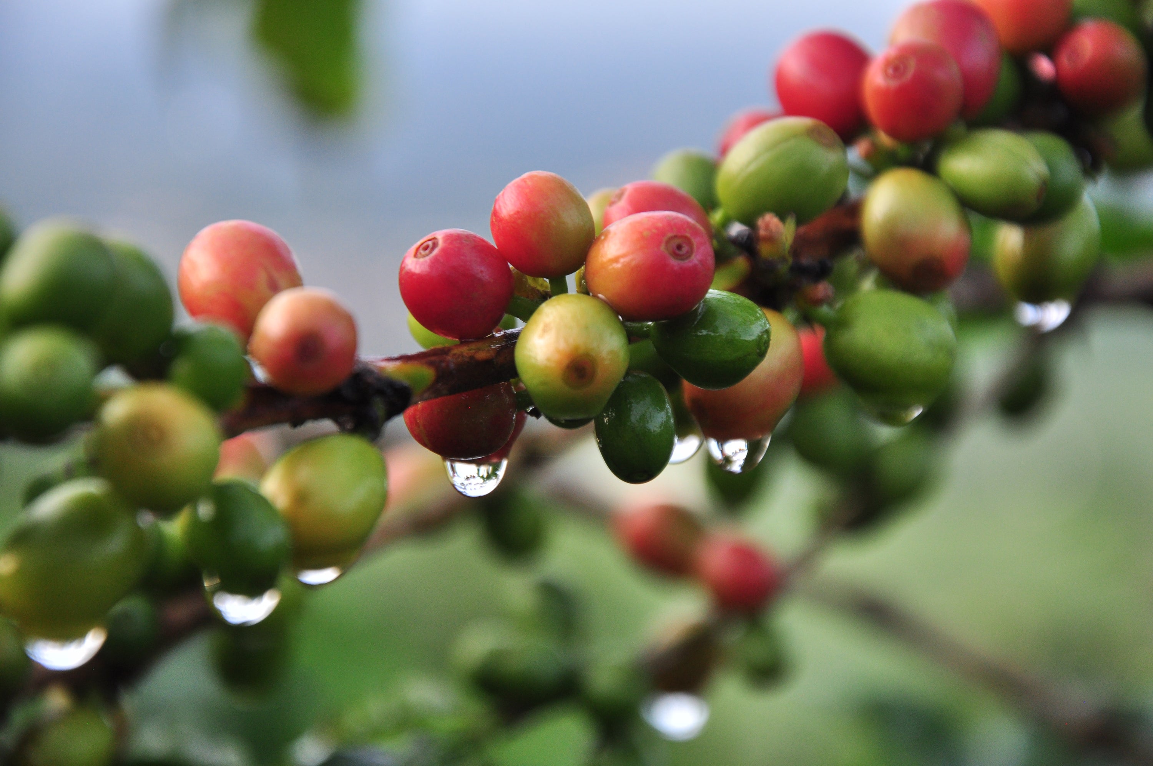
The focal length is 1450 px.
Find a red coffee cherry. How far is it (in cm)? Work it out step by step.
Pixel: (234, 273)
Endpoints: (181, 301), (287, 246)
Size in pixels = √((287 − 181)² + (301 − 246)²) = 119 px
Physical size ≈ 1.2 cm
Depth = focal length × physical size / size in pixels = 1450 × 1.2 / 119 = 14.6 cm
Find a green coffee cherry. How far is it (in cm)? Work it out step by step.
Pixel: (783, 171)
Endpoints: (717, 190), (844, 152)
Size in pixels = √((844 − 717)² + (190 − 152)²) = 133 px
Physical size ≈ 1.6 cm
Depth = focal length × physical size / size in pixels = 1450 × 1.6 / 133 = 17.4 cm
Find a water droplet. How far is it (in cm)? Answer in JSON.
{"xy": [66, 650], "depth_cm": 15.3}
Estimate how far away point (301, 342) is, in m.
0.138
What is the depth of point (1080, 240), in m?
0.202
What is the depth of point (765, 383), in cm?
16.2
